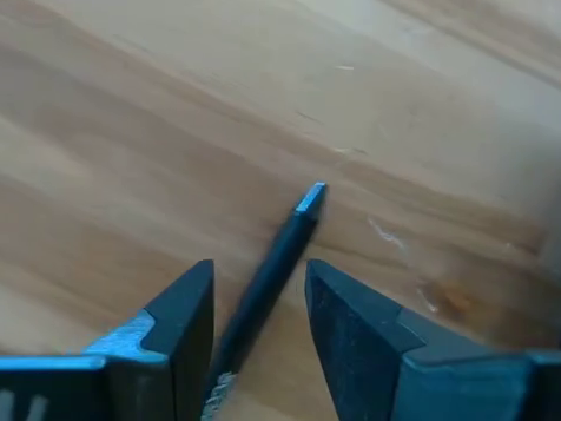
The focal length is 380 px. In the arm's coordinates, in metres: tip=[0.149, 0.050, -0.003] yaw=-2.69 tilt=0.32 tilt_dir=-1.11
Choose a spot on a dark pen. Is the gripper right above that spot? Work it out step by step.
Dark pen: pixel (279, 258)
Spot straight below the gripper: (264, 270)
Offset right in the image ≈ 0.004 m
Offset up in the image ≈ 0.004 m
Image right, in the arm's axes = (cos(yaw), sin(yaw)) = (cos(-2.69), sin(-2.69)) = (-0.900, -0.436)
Image up, in the arm's axes = (-sin(yaw), cos(yaw)) = (0.436, -0.900)
Move = offset right × image right + offset up × image up = 0.004 × (-0.900, -0.436) + 0.004 × (0.436, -0.900) = (-0.002, -0.005) m
Target = tip + move = (0.149, 0.050) + (-0.002, -0.005) = (0.147, 0.045) m
Length of the move = √((-0.002)² + (-0.005)²) = 0.005 m
Lined up (within 0.02 m)? 0.005 < 0.02, so yes
